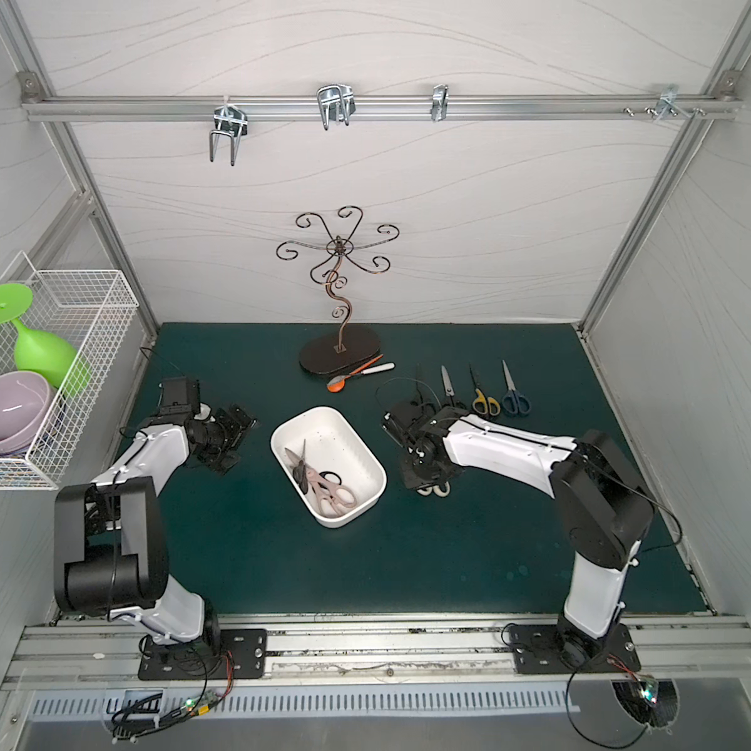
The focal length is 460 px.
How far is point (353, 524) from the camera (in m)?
0.89
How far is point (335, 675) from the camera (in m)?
0.74
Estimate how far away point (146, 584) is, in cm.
45.4
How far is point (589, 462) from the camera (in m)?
0.55
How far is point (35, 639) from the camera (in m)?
0.79
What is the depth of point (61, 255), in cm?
83.8
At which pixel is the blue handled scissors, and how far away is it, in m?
(514, 402), 1.074 m
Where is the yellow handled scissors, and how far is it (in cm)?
(483, 405), 107.6 cm
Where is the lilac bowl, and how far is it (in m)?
(3, 411), 0.628 m
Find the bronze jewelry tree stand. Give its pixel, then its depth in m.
(346, 350), 1.165 m
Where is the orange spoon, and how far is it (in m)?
(335, 384), 1.112 m
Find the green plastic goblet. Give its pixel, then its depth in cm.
(52, 356), 64.2 cm
